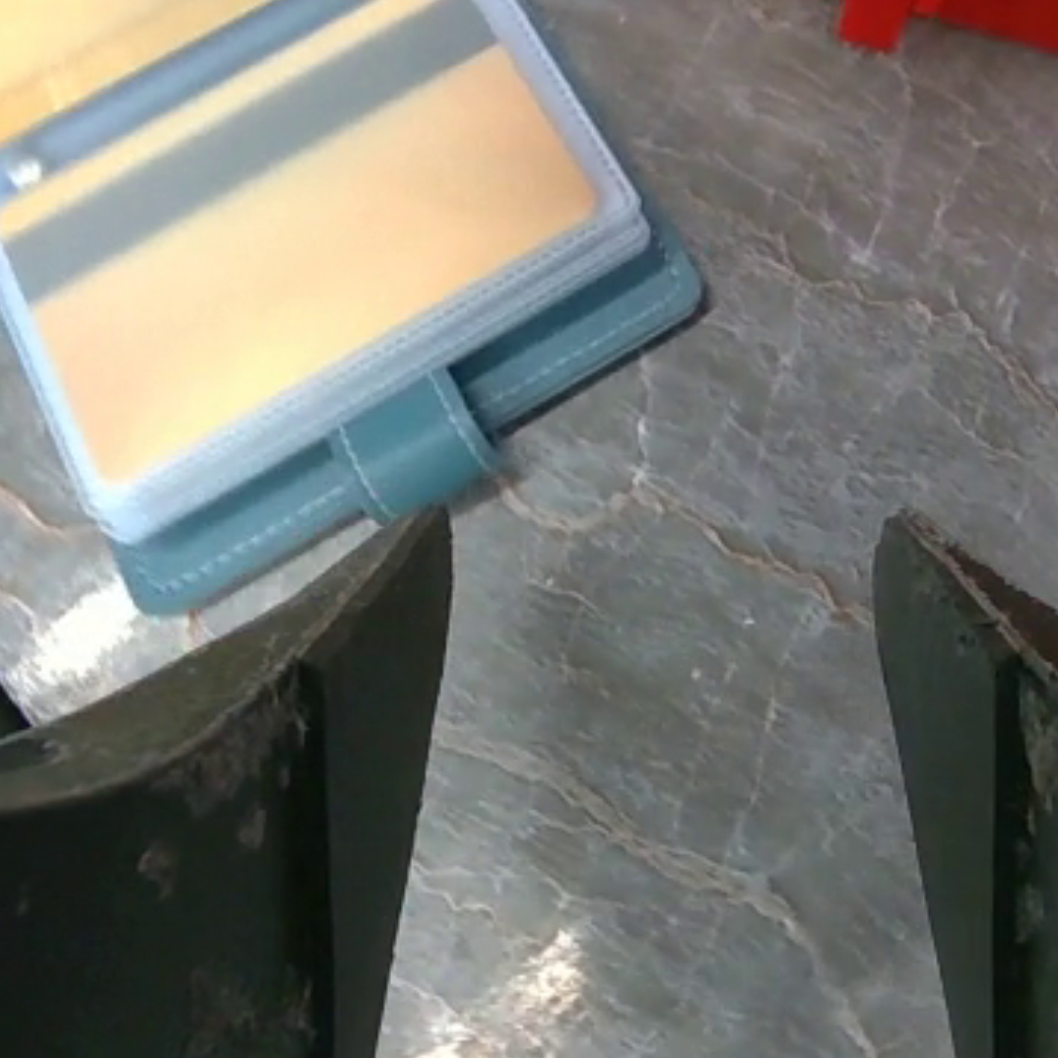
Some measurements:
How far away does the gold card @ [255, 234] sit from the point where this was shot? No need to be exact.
About 18 cm

